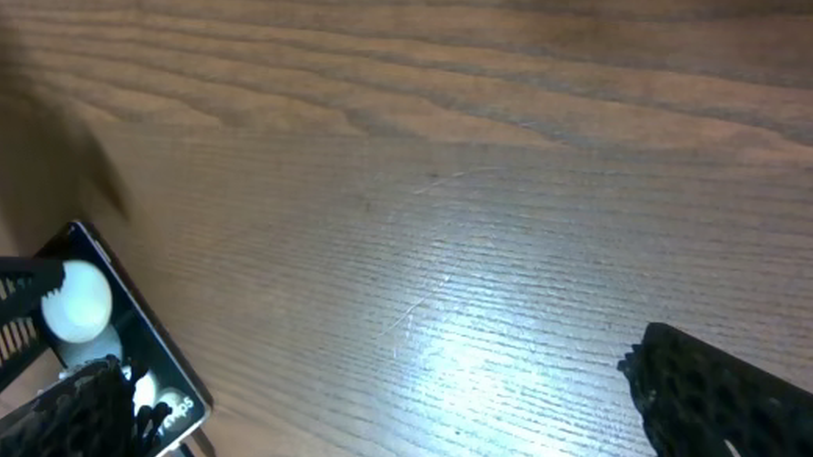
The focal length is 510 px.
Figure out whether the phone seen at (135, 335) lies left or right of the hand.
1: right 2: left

2

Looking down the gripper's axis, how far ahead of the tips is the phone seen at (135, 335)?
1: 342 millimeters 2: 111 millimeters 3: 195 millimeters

3

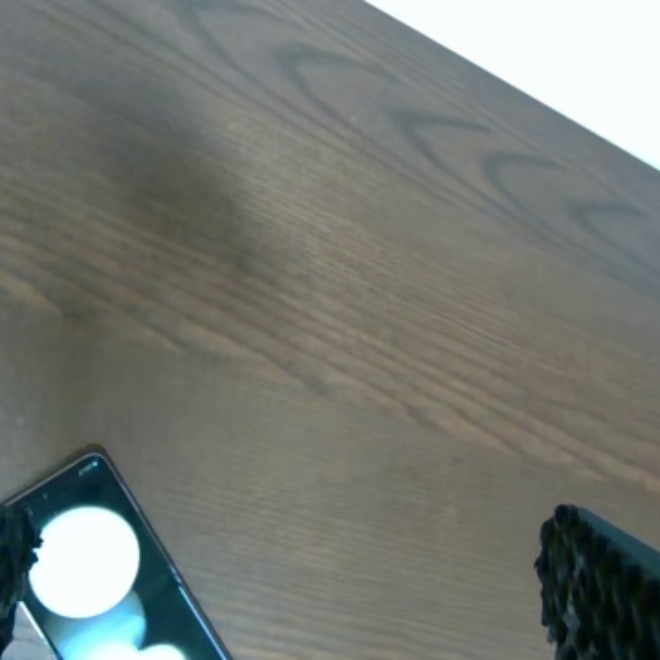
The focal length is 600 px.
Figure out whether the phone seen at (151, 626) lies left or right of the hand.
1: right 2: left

2

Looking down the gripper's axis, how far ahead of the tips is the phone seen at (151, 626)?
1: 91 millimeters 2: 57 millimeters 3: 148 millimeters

3

